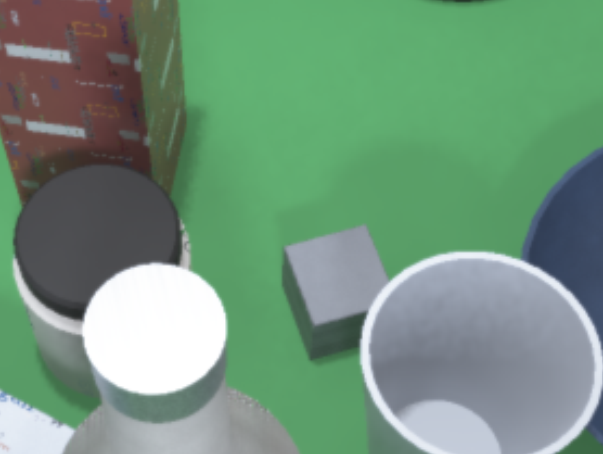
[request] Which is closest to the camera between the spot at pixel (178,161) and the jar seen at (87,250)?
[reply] jar seen at (87,250)
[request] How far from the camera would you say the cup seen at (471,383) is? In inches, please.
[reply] 21.8
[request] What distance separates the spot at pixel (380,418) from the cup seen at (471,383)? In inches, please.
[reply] 4.2
